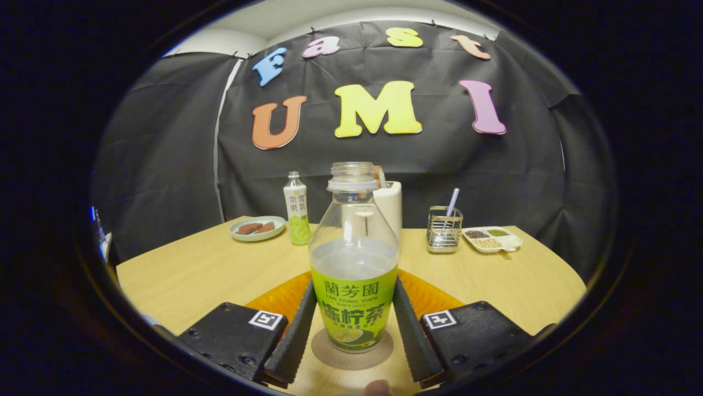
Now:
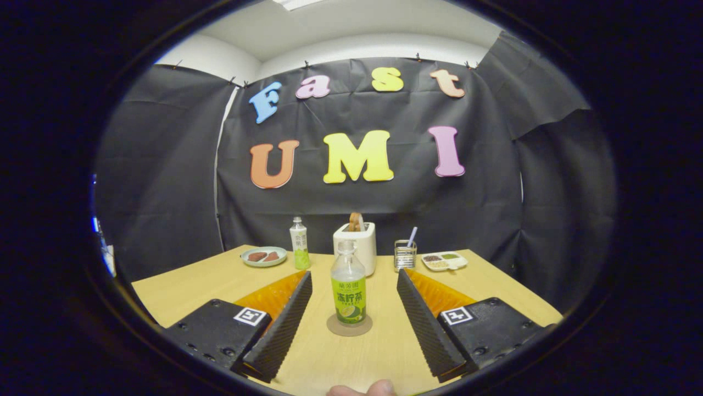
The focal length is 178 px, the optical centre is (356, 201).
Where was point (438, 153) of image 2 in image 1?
[473, 106]
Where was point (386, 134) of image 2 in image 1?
[410, 84]
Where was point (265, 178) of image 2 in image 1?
[268, 138]
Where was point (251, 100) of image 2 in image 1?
[255, 67]
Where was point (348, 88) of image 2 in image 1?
[361, 44]
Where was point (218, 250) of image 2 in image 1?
[214, 224]
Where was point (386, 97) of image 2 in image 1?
[405, 52]
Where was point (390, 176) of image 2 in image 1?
[417, 128]
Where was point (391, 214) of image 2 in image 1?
[420, 175]
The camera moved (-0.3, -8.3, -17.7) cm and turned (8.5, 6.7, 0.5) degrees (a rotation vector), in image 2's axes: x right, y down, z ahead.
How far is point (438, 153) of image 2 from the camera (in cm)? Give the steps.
Same point in image 1: (473, 106)
Lens distortion: too large to triangulate
Depth ≈ 75.8 cm
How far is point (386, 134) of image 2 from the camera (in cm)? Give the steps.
Same point in image 1: (410, 84)
Lens distortion: too large to triangulate
Depth ≈ 81.5 cm
